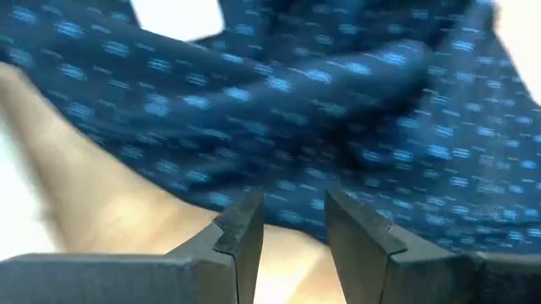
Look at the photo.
**Question:** If I crop the image to keep only what lies left of the gripper, will the white label located at 187,20 still be in the crop?
**Answer:** yes

**Question:** Is the part of the navy cloth located at 359,95 lost if only the right half of the frame is kept?
**Answer:** no

